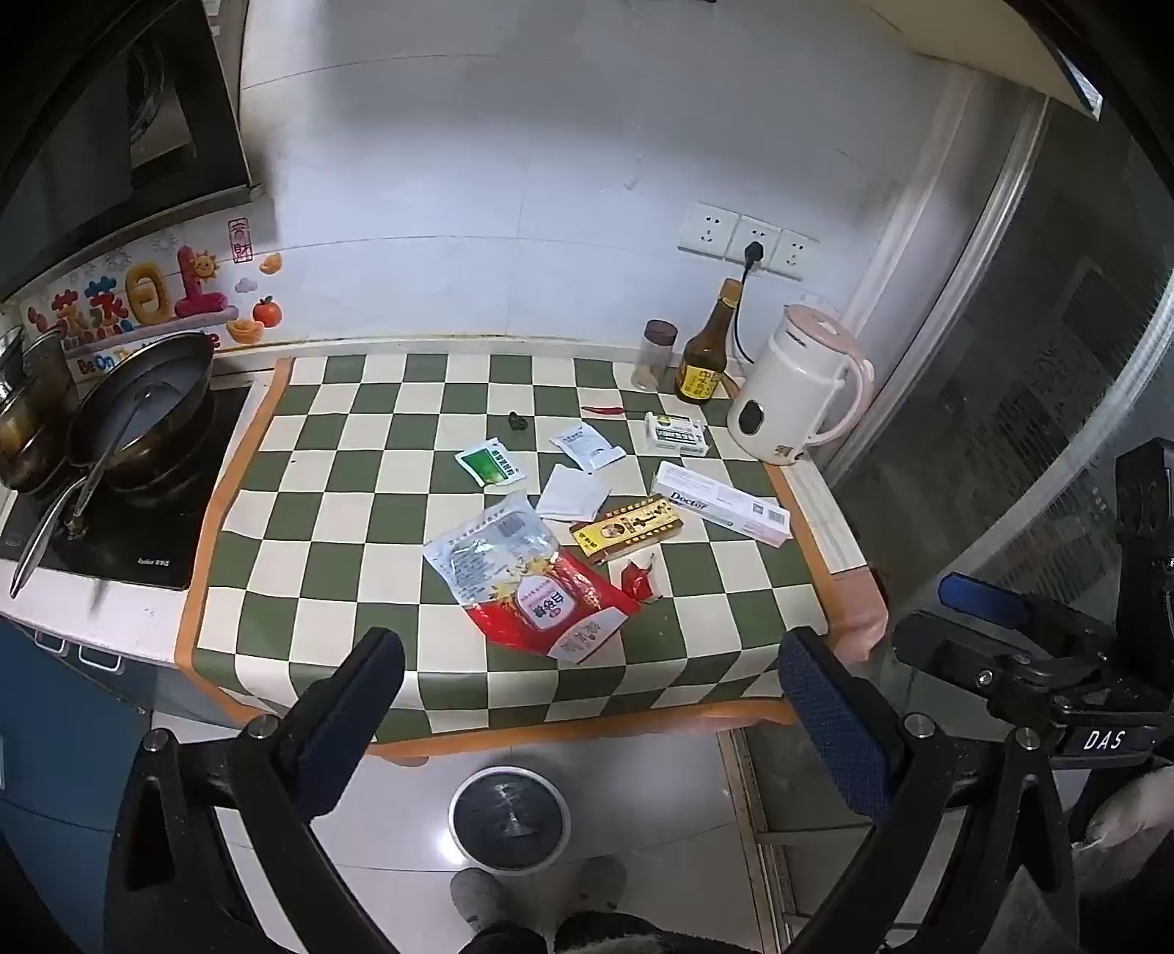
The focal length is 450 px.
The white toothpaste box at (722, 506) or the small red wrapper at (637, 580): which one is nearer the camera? small red wrapper
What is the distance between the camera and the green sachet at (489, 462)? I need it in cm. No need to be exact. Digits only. 61
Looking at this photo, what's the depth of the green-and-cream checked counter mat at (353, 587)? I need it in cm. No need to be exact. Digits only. 45
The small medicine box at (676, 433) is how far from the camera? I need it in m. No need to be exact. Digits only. 0.69
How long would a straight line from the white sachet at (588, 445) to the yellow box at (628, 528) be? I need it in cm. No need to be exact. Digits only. 17
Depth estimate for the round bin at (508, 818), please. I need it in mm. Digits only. 868
